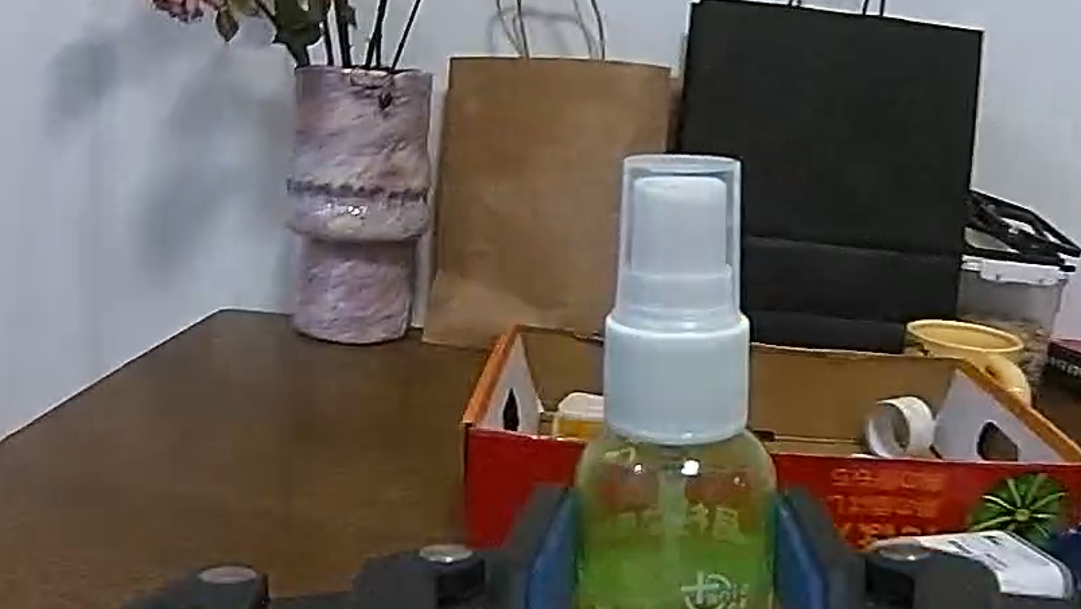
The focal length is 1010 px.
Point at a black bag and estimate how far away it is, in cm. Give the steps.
Location: (844, 115)
Opposite edges: (678, 113), (973, 140)
Size in the image = sqrt((973 - 678)^2 + (140 - 113)^2) = 296 px
Real size ≈ 25.7 cm
Distance from the camera = focal length * real size / size in the image = 1010 * 25.7 / 296 = 87.7 cm
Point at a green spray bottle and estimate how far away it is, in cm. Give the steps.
Location: (672, 485)
Opposite edges: (578, 471), (772, 471)
Size in the image = 772 - 578 = 194 px
Real size ≈ 2.8 cm
Distance from the camera = focal length * real size / size in the image = 1010 * 2.8 / 194 = 14.6 cm
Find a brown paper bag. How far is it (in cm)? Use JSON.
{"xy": [537, 134], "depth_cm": 89.1}
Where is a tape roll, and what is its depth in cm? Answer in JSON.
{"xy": [897, 425], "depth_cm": 69.8}
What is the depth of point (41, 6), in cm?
89.8
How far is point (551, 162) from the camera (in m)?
0.89
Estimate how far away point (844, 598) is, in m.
0.11
